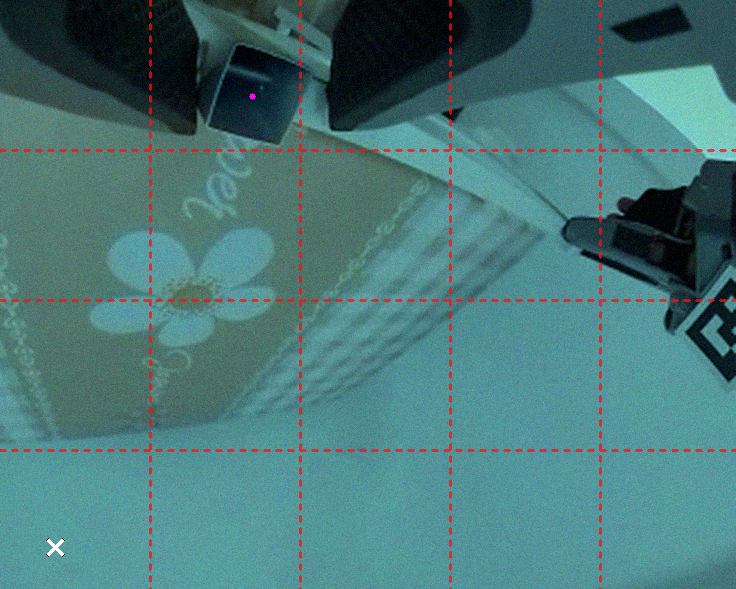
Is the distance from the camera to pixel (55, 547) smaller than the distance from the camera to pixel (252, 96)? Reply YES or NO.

NO

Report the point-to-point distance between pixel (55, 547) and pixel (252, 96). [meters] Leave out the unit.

0.745

